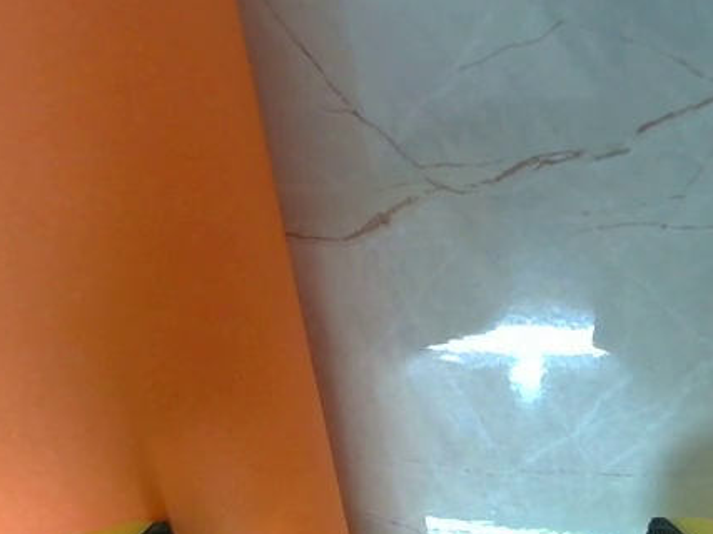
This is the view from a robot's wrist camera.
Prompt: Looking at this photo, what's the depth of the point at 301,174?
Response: 95 mm or so.

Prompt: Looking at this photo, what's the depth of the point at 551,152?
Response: 79 mm or so.

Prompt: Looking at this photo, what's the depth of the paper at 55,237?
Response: 83 mm or so.

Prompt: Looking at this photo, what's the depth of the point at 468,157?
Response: 83 mm or so.

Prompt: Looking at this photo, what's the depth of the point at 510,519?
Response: 105 mm or so.

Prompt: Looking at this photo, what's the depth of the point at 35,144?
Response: 81 mm or so.

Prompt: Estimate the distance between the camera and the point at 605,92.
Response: The point at 605,92 sits about 74 mm away.

